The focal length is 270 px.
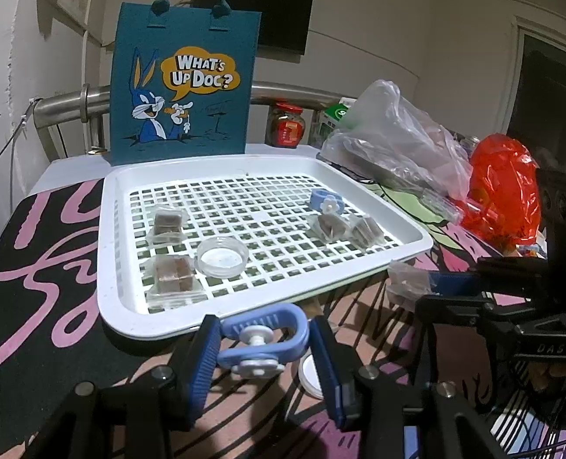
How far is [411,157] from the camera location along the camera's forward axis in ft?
1.57

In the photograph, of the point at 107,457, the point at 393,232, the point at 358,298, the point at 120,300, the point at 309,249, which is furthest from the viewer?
the point at 393,232

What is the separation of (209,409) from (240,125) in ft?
1.56

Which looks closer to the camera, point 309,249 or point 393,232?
point 309,249

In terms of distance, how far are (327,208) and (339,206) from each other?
1.5cm

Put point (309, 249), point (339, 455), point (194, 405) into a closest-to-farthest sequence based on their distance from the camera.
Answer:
point (194, 405) → point (339, 455) → point (309, 249)

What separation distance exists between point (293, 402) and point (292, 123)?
1.832 ft

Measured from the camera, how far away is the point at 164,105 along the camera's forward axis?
402 mm

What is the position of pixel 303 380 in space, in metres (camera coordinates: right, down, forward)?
(0.014, 0.092, 0.145)

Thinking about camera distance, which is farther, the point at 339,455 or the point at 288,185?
the point at 288,185

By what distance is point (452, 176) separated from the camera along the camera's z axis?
416mm

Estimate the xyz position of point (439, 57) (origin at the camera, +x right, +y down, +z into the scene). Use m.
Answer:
(1.541, -1.706, 1.868)

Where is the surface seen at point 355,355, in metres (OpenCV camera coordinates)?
(0.026, 0.044, 0.085)

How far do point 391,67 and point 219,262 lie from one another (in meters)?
2.51

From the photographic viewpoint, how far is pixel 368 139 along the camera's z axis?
502mm

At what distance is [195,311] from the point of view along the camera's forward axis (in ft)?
0.45

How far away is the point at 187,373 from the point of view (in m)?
0.07

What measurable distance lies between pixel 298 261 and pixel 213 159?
0.20 m

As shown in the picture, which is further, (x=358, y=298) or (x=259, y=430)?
(x=358, y=298)

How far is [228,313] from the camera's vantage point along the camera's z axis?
0.457ft

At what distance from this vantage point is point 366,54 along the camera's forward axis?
1773mm

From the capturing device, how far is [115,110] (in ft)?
1.15

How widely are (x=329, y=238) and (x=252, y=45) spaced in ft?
1.30
